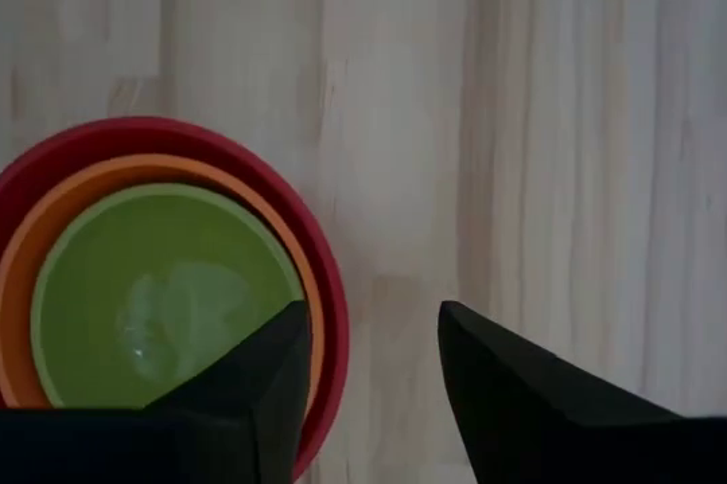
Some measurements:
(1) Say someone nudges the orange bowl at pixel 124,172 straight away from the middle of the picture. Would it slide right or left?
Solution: Left.
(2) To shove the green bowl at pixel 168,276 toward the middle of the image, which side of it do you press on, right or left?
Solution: Left.
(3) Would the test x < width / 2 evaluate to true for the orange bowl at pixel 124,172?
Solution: Yes.
